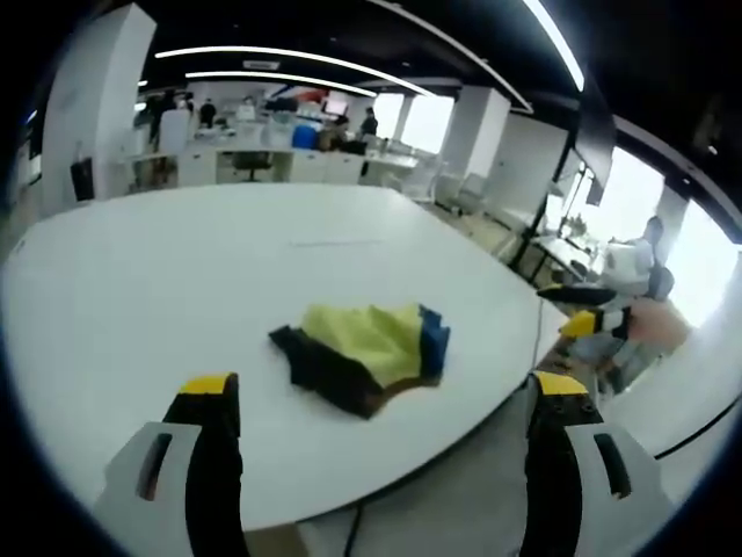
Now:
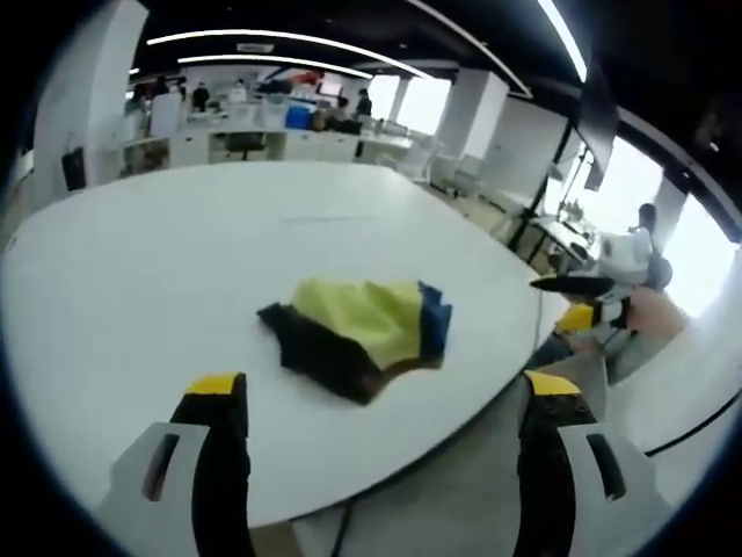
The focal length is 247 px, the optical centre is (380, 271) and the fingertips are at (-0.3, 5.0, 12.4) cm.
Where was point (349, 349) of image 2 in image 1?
[354, 369]
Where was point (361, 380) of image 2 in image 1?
[364, 396]
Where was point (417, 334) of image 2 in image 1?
[418, 355]
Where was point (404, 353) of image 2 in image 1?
[404, 372]
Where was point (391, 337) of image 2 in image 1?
[393, 358]
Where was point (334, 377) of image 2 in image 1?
[339, 394]
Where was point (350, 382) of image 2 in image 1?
[354, 399]
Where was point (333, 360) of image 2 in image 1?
[339, 379]
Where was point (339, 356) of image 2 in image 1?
[344, 375]
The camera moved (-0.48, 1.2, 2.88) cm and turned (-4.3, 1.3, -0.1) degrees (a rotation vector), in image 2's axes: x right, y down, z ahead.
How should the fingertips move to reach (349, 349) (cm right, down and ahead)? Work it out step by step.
Match in image 1: (354, 369)
Lens distortion: small
Corrected for the turn = (354, 369) rotated by (4.3, -1.3, 0.1) degrees = (349, 348)
Shift in y = 348 - 349 = -1 px, too small to triangulate
Estimated depth ≈ 27.8 cm
Right of the camera ≈ -3.7 cm
Down from the camera ≈ 9.1 cm
From the fingertips = (right, down, depth) - fingertips = (-3.7, 9.1, 27.8) - (-0.3, 5.0, 12.4) = (-3.4, 4.1, 15.4) cm
Would closing now pinch that exact spot? no
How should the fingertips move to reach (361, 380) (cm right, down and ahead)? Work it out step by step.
Match in image 1: (364, 396)
Lens distortion: small
Corrected for the turn = (364, 396) rotated by (4.3, -1.3, 0.1) degrees = (359, 374)
Shift in y = 374 - 380 = -6 px, too small to triangulate
Estimated depth ≈ 28.3 cm
Right of the camera ≈ -2.4 cm
Down from the camera ≈ 13.3 cm
From the fingertips = (right, down, depth) - fingertips = (-2.4, 13.3, 28.3) - (-0.3, 5.0, 12.4) = (-2.1, 8.3, 15.9) cm
Would closing now pinch that exact spot? no
